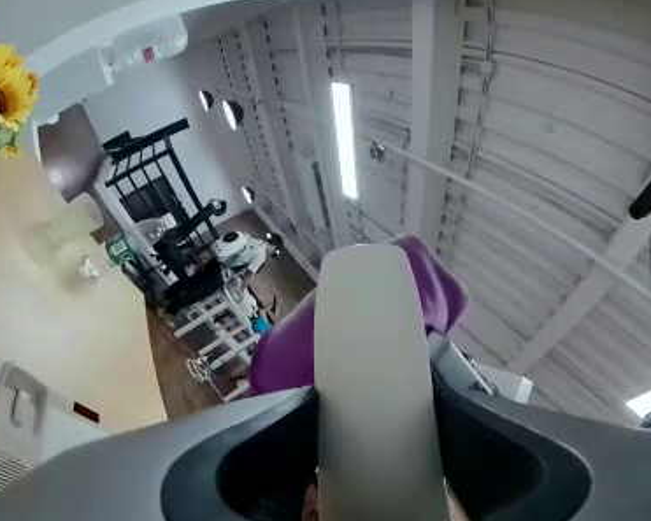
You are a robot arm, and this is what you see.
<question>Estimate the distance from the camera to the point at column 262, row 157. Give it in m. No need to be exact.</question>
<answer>5.7</answer>
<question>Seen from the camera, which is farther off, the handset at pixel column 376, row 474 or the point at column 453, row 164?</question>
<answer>point at column 453, row 164</answer>
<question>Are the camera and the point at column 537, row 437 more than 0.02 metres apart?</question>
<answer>Yes.</answer>
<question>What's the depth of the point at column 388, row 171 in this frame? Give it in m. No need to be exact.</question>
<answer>3.1</answer>
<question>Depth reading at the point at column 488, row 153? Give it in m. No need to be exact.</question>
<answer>1.9</answer>
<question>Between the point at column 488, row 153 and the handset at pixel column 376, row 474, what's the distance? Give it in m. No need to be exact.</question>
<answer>2.4</answer>
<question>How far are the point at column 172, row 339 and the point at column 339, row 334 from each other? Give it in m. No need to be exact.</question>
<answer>3.3</answer>
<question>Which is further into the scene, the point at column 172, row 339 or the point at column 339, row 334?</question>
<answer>point at column 172, row 339</answer>
